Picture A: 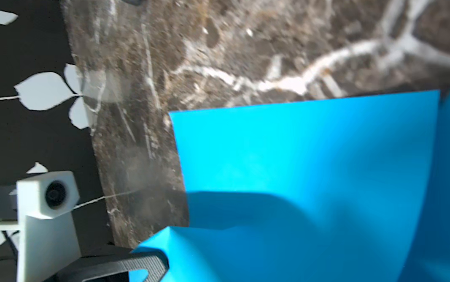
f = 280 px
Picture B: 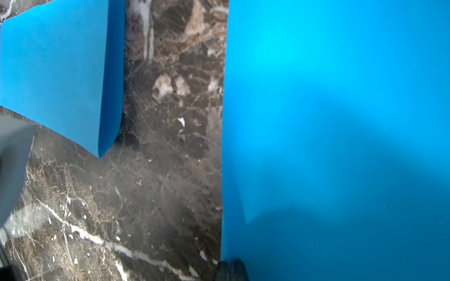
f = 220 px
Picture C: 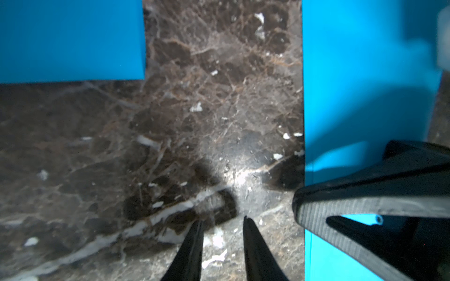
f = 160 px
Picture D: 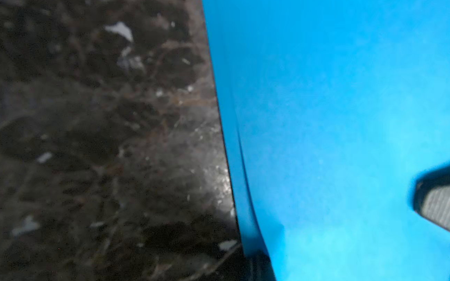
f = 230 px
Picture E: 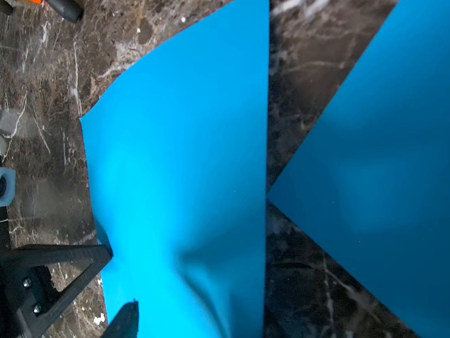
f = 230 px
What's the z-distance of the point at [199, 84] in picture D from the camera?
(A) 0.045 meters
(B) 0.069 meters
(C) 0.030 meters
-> B
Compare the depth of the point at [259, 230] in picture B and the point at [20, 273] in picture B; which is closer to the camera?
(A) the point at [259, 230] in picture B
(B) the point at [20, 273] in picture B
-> A
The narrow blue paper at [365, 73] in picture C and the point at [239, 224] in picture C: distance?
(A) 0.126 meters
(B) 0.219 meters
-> A
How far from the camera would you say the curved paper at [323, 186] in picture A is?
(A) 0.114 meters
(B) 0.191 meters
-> A
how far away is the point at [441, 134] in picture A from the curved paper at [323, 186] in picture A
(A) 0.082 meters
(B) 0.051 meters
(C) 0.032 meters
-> B
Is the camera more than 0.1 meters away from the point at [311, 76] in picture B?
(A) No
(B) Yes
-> A
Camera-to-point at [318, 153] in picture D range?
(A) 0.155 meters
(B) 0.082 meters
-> B
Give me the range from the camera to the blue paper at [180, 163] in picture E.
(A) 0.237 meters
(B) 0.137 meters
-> B
